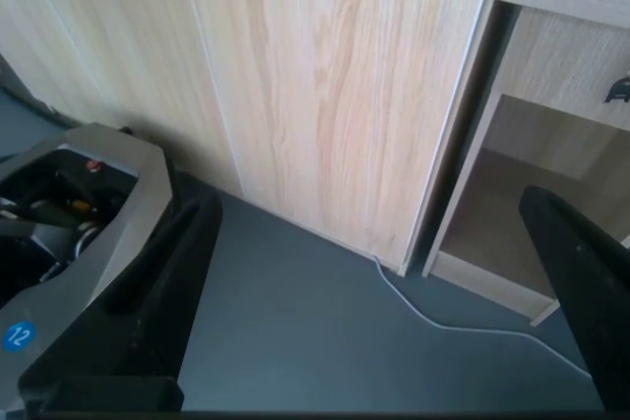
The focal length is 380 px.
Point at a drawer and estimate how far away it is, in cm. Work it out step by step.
Position in the image: (571, 54)
Edges: (600, 121), (625, 29)
Size in pixels = √((625 − 600)² + (121 − 29)²) = 95 px
True size ≈ 11.4 cm
Depth = focal length × true size / size in pixels = 380 × 11.4 / 95 = 45.6 cm
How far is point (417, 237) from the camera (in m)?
0.808
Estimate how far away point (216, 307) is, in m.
0.931
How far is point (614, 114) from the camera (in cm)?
46.8
